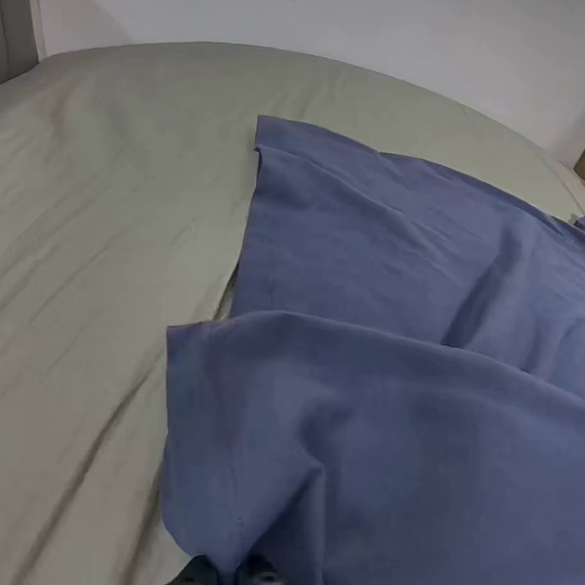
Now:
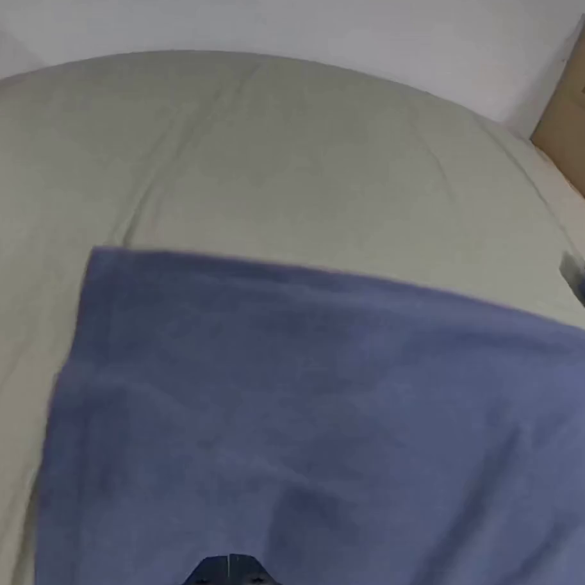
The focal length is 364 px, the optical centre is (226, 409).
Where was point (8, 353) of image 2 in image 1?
[173, 223]
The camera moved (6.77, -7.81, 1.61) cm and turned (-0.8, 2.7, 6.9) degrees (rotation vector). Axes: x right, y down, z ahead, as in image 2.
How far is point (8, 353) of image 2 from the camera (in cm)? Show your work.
In image 1: (173, 223)
Lens distortion: too large to triangulate
Depth ≈ 18.0 cm
